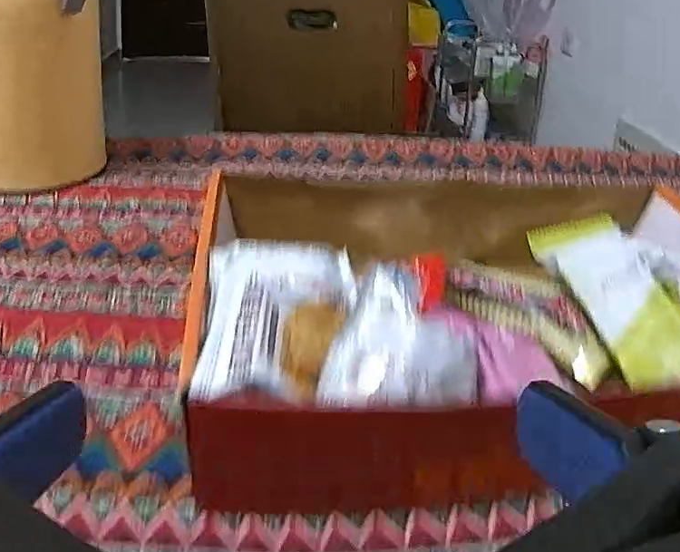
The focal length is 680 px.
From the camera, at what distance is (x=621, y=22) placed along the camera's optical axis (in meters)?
1.562

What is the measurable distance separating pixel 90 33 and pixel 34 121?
0.091 meters

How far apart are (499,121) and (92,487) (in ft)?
6.926

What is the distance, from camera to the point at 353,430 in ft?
0.809

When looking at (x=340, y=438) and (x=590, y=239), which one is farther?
(x=590, y=239)

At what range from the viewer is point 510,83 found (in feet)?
6.462

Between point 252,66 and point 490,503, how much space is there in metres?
0.993

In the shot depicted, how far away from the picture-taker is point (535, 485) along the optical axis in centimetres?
27.8

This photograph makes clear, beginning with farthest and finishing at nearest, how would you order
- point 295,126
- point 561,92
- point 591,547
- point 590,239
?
point 561,92 → point 295,126 → point 590,239 → point 591,547

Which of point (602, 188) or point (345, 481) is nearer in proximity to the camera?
point (345, 481)

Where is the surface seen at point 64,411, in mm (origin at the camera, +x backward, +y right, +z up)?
(-123, -53, -27)

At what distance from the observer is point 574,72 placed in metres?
1.848

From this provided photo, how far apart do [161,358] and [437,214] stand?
0.207 metres

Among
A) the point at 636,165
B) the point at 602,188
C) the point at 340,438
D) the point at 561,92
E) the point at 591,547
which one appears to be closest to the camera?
the point at 591,547

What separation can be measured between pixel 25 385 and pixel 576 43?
6.182ft

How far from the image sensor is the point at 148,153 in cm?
64.2

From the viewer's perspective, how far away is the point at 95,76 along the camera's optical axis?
560 millimetres

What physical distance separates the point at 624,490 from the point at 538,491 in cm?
21.8

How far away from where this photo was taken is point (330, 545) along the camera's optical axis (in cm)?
26.0

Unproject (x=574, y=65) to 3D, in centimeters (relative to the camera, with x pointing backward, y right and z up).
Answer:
(-184.8, 69.8, 60.7)

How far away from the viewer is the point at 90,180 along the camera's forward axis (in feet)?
1.891

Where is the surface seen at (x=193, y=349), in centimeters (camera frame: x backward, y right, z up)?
(-25.3, -5.5, -2.8)
